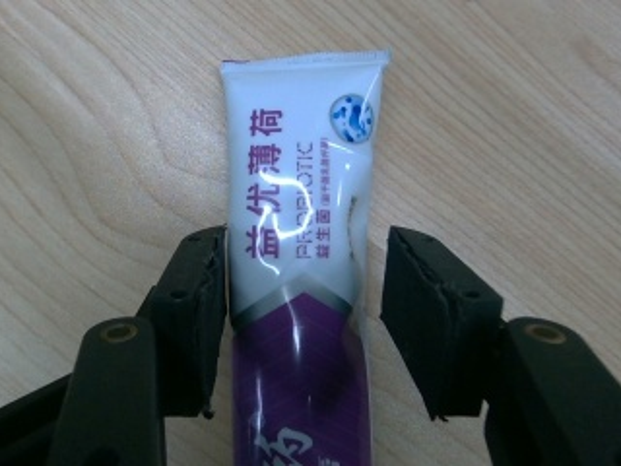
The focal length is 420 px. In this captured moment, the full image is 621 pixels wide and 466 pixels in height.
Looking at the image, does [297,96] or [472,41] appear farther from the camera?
[472,41]

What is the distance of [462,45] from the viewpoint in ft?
0.432

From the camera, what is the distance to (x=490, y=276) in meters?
0.127

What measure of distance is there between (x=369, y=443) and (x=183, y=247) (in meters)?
0.055

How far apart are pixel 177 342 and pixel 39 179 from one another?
3.07 inches

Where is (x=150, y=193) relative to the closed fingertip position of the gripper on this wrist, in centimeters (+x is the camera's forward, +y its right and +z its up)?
(0.3, -4.4, 2.0)

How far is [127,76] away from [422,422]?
0.130 meters

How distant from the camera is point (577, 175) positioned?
13.3cm

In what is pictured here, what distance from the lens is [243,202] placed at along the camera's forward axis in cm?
10.2

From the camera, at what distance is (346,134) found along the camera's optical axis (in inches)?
4.22

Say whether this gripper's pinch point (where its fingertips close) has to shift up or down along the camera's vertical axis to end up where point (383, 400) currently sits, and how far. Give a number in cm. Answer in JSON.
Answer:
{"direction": "down", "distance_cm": 3.8}

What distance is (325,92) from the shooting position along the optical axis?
10.9 centimetres

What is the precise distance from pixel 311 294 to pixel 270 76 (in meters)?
0.058

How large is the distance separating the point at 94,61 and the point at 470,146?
11.3 centimetres

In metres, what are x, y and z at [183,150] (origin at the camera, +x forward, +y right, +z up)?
(0.118, -0.037, 0.024)

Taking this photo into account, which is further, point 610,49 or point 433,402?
point 610,49

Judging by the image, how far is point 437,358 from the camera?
0.076 meters

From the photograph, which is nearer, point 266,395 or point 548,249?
point 266,395

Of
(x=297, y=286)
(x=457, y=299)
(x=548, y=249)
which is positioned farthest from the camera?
(x=548, y=249)

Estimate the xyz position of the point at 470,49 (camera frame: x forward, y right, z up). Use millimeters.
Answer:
(132, 48, 55)

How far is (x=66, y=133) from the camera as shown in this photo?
0.114 meters

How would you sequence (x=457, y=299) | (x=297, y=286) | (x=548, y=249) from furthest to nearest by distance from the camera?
(x=548, y=249)
(x=297, y=286)
(x=457, y=299)

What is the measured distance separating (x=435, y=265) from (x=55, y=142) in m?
0.106

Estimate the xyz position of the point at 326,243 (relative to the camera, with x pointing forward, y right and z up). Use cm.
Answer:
(10.2, 0.4, -0.3)

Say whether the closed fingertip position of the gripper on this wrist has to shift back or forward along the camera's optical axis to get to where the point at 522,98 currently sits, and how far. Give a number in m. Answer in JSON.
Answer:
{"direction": "forward", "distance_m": 0.020}

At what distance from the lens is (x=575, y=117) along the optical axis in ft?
0.441

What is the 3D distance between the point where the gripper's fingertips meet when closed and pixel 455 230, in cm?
4.7
